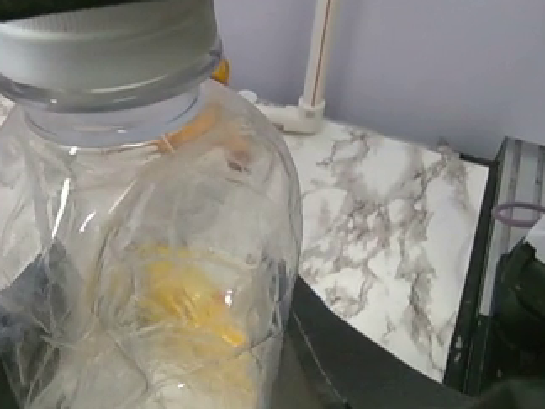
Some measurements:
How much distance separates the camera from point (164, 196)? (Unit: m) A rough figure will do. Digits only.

0.09

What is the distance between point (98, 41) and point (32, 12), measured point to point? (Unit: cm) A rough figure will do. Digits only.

2

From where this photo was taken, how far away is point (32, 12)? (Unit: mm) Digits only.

60

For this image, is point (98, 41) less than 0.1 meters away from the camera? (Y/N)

Y

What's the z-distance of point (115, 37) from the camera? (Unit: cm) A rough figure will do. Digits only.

8

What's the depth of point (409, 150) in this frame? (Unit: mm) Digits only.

886

